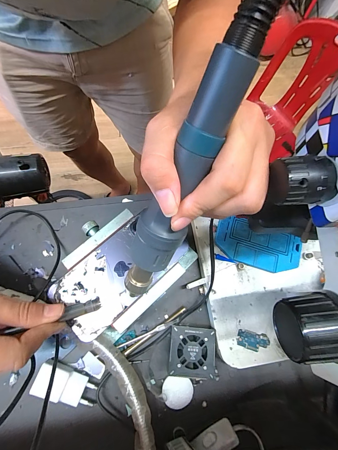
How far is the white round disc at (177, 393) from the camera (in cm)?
29.5
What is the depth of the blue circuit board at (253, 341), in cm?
29.6
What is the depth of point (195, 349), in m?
0.29
